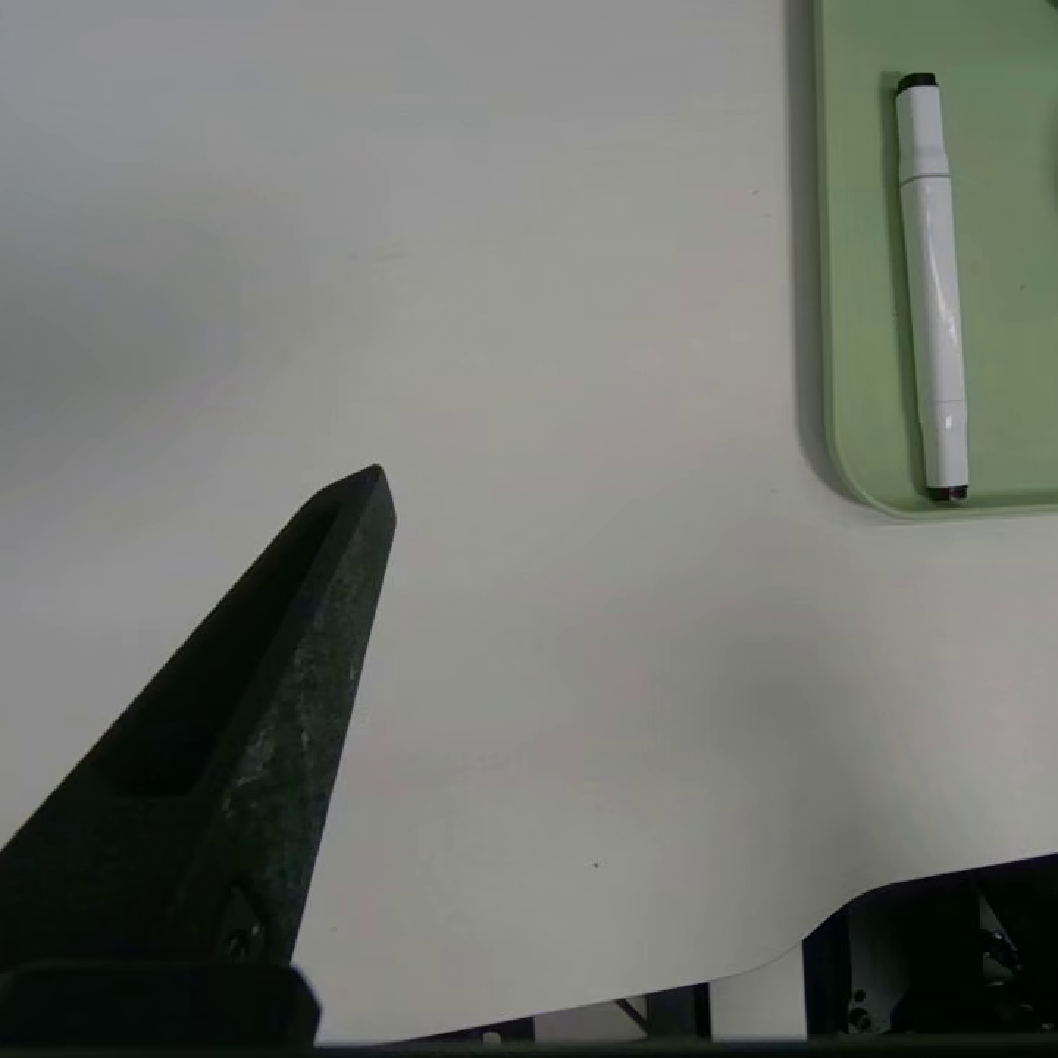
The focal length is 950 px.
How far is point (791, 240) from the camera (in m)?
0.346
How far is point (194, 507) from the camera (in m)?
0.299
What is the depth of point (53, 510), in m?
0.289
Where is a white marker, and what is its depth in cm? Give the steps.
Position in the image: (916, 100)
Edges: (917, 73), (948, 500)
Apparent size = √((948 − 917)² + (500 − 73)²) = 428 px
Physical size ≈ 15.5 cm
Depth = focal length × physical size ÷ apparent size = 950 × 15.5 ÷ 428 = 34.4 cm
